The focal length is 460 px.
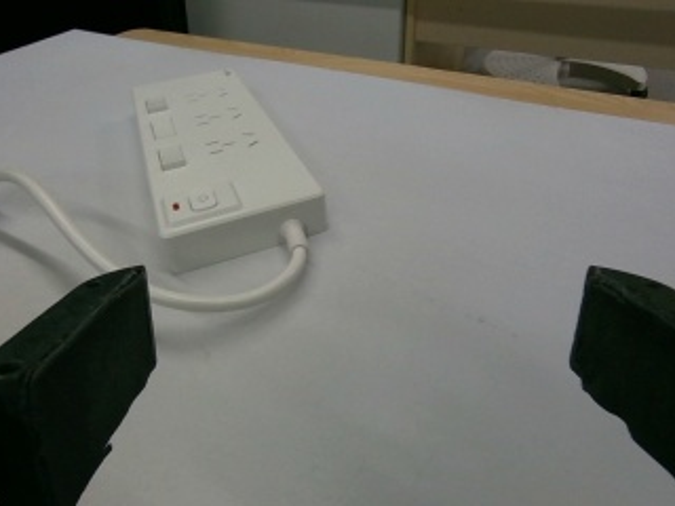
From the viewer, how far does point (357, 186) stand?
0.28 m

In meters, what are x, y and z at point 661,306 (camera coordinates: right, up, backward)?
(0.053, -0.009, -0.077)

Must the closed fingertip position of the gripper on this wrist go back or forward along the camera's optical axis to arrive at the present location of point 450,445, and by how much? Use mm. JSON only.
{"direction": "forward", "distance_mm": 48}

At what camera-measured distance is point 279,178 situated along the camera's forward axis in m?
0.25

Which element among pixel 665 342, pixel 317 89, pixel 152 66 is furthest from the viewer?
pixel 152 66

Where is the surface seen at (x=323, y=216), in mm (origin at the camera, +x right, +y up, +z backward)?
(-8, 20, -246)

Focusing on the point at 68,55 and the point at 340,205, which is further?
the point at 68,55

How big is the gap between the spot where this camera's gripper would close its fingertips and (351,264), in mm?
119

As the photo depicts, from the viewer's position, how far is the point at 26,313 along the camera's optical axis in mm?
213

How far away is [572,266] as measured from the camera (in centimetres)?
22.6

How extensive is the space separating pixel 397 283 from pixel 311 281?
0.04m

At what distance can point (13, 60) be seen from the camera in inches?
20.33

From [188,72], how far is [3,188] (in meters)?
0.22

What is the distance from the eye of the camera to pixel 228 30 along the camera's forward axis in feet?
5.68

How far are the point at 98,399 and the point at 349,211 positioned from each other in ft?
0.68

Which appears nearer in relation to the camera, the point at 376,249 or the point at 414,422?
the point at 414,422

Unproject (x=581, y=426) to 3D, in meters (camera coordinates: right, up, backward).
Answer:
(0.086, -0.061, -0.164)

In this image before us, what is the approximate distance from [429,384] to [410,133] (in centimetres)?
20.8

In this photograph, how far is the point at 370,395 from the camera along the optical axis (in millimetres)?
176

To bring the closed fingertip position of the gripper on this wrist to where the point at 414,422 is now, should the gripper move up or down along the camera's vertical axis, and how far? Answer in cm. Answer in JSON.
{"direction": "down", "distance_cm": 5.3}

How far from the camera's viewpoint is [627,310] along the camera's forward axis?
8.0 cm

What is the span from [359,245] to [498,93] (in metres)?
0.27

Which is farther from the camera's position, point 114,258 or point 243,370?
point 114,258

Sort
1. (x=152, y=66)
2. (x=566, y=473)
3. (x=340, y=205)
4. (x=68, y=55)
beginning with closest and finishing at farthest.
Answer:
(x=566, y=473), (x=340, y=205), (x=152, y=66), (x=68, y=55)

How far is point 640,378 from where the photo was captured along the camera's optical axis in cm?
7.9

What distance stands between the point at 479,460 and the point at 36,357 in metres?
0.14

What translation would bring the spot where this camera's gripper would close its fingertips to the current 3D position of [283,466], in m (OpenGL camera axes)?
(-0.023, -0.065, -0.043)
